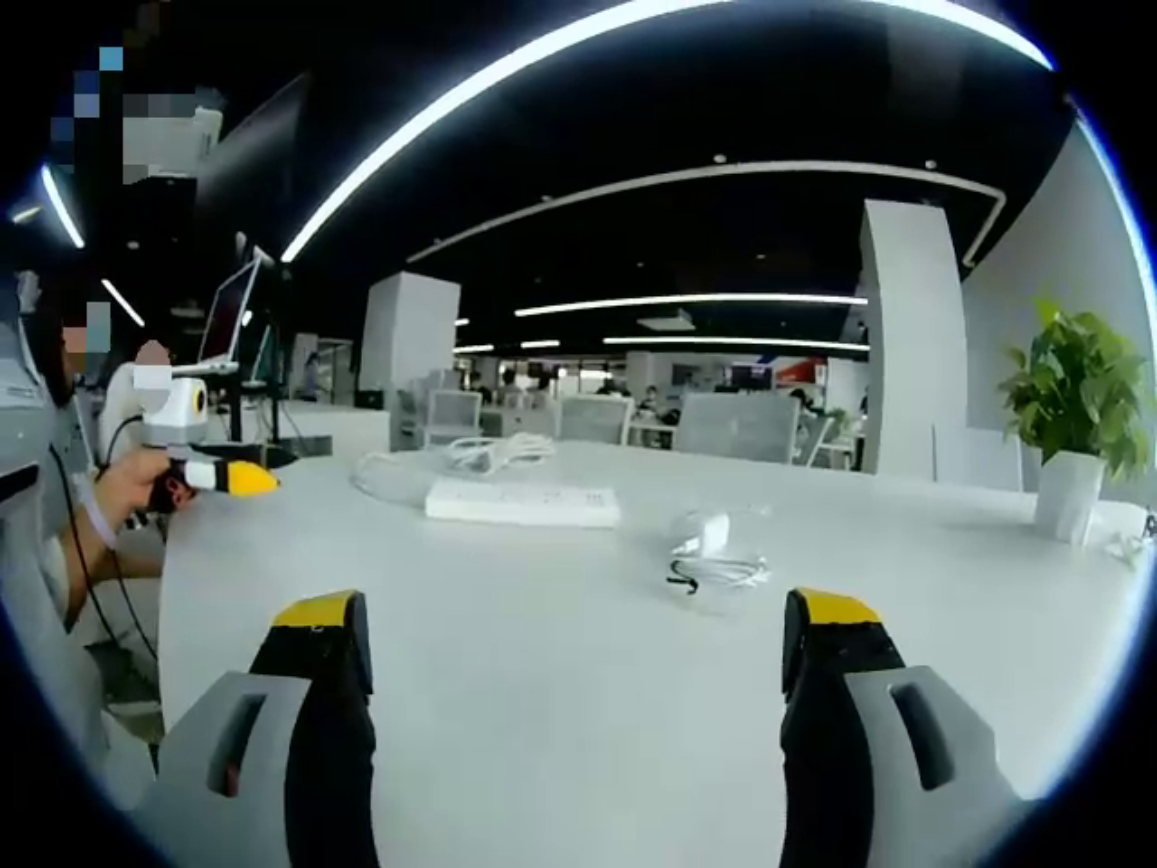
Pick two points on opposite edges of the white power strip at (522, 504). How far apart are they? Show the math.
True span ≈ 20.5 cm
Endpoints: (427, 498), (618, 510)
Span in the image = √((618 - 427)² + (510 - 498)²) = 191 px
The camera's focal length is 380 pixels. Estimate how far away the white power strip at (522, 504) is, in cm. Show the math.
Depth = focal length × true span / span in the image = 380 × 20.5 / 191 = 40.8 cm
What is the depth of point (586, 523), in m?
0.390
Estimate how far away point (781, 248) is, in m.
3.126
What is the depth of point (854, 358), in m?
3.928
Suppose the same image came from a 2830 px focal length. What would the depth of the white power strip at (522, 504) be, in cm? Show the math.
Depth = focal length × true span / span in the image = 2830 × 20.5 / 191 = 303.7 cm
